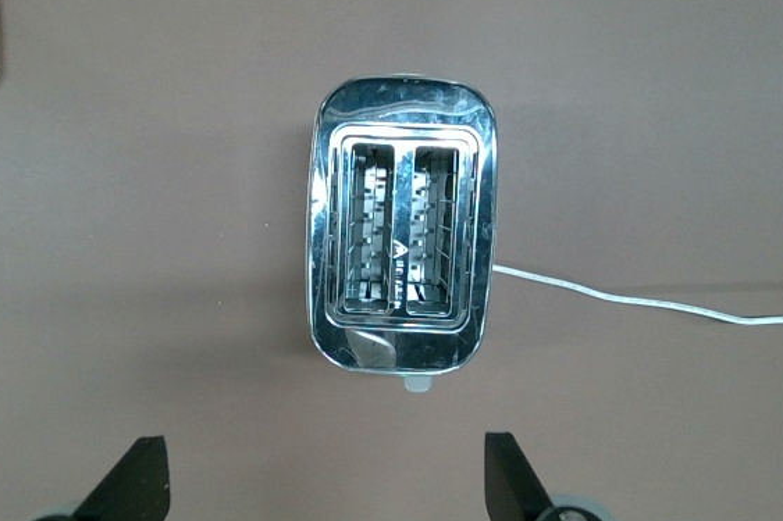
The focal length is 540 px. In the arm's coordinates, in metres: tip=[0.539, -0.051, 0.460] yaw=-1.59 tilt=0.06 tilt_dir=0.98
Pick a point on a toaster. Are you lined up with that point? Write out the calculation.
Toaster: at (399, 247)
Going straight down, the gripper lands at: (364, 289)
Error right in the picture ≈ 0.030 m
Error up in the picture ≈ 0.037 m
Picture right, in the arm's axes = (cos(yaw), sin(yaw)) = (cos(-1.59), sin(-1.59)) = (-0.019, -1.000)
Picture up, in the arm's axes = (-sin(yaw), cos(yaw)) = (1.000, -0.019)
Move = error right × picture right + error up × picture up = 0.030 × (-0.019, -1.000) + 0.037 × (1.000, -0.019) = (0.036, -0.031) m
Target = tip + move = (0.539, -0.051) + (0.036, -0.031) = (0.575, -0.082) m
Distance to move = √(0.036² + (-0.031)²) = 0.048 m
Lined up (within 0.02 m)? 0.048 ≥ 0.02, so no
